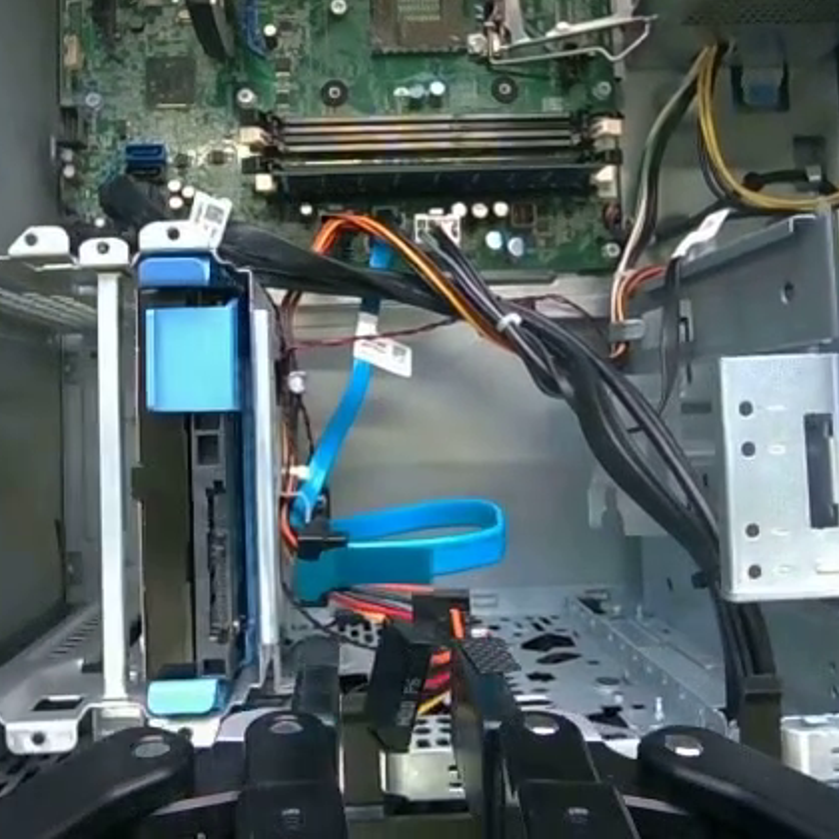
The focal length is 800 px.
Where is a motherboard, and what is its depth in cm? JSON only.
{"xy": [284, 44], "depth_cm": 34.7}
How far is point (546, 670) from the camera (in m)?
0.272
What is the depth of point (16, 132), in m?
0.286
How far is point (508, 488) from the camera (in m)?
0.357
